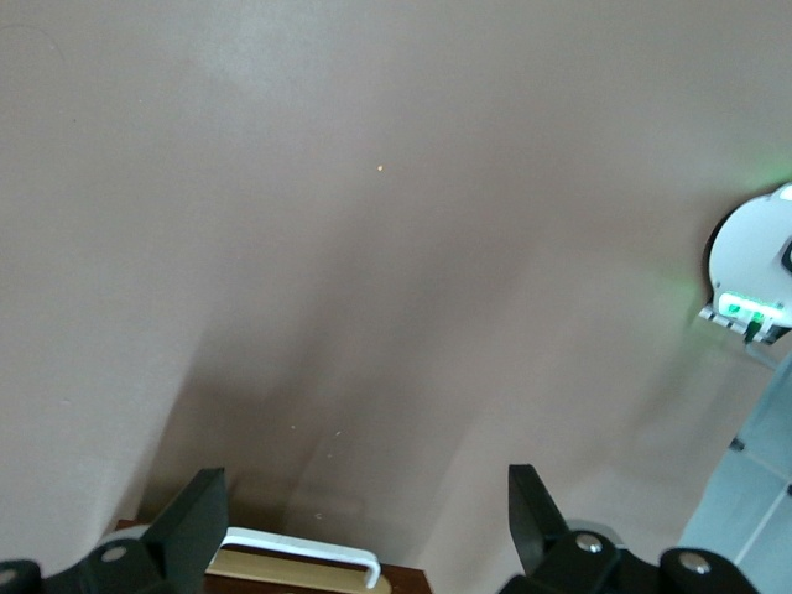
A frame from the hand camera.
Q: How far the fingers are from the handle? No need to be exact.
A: roughly 13 inches
